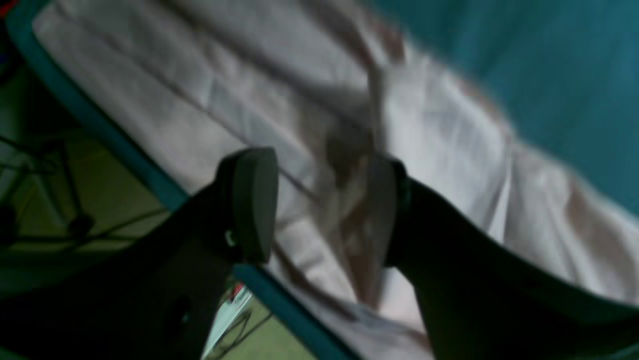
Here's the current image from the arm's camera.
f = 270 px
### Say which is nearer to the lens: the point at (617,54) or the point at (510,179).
The point at (510,179).

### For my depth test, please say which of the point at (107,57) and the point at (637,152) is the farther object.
The point at (107,57).

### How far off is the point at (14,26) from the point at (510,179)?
Approx. 53.4 centimetres.

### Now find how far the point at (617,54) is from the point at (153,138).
Approx. 41.9 centimetres.

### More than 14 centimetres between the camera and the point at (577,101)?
Yes.

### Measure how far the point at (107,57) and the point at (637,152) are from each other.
Approx. 49.5 centimetres.

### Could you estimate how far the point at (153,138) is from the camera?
Approx. 25.9 centimetres.

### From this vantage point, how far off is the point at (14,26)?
Approx. 30.8 centimetres.

